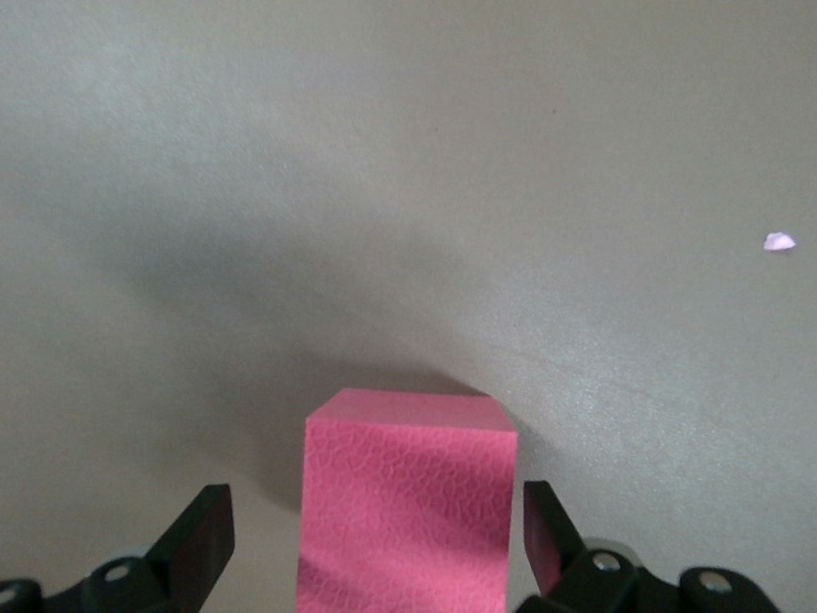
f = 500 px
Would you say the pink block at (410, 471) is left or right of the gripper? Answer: Right.
